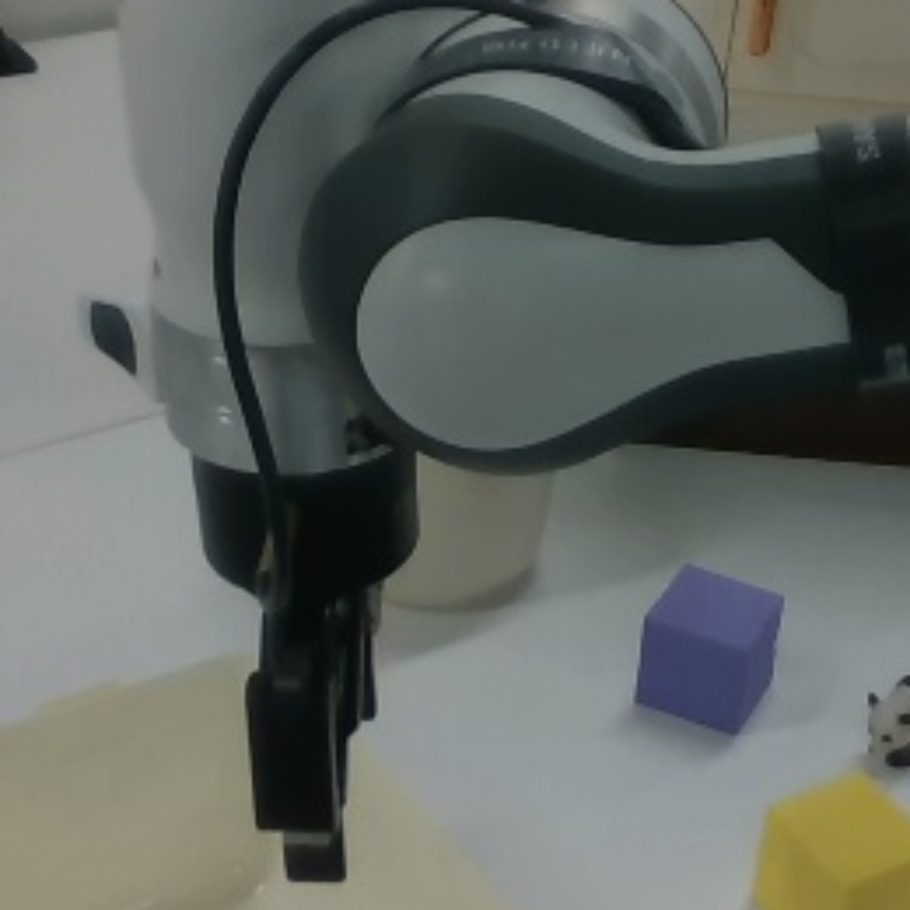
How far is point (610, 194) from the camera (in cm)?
51.7
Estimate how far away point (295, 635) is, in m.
0.710
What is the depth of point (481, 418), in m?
0.538
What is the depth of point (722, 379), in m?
0.539
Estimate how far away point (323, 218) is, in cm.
54.2
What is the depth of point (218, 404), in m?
0.656
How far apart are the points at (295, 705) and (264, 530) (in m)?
0.057
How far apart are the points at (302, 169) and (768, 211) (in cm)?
15.8
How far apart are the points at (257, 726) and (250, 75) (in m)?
0.216
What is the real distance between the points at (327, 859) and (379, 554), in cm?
11.5
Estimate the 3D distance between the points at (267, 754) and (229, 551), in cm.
6.7
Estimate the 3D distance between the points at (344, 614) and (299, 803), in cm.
6.8
